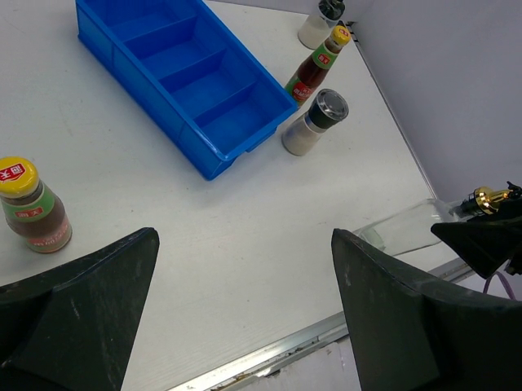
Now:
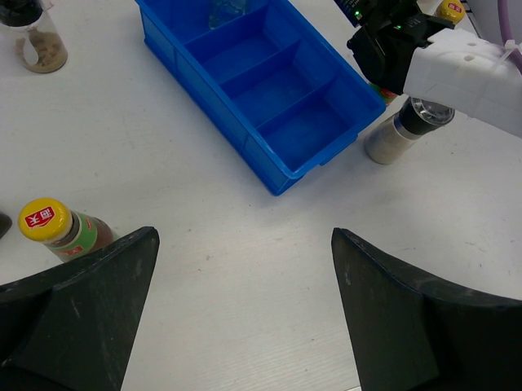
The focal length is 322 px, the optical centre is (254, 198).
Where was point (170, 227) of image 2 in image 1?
[112, 209]
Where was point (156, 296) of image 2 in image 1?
hidden
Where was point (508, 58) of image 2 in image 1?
moved
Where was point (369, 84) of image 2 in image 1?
[284, 88]
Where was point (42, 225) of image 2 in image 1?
[13, 179]
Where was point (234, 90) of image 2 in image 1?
[169, 87]
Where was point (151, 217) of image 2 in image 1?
[93, 199]
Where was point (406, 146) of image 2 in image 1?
[315, 139]
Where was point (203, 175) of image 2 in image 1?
[142, 162]
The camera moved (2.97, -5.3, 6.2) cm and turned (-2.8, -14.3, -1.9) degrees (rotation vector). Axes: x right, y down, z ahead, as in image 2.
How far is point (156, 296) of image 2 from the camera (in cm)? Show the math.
In image 1: hidden, so can't triangulate
Depth by eye ≈ 40.4 cm
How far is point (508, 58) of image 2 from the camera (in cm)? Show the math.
In image 1: it moved, so can't triangulate
Depth by eye ≈ 27.5 cm
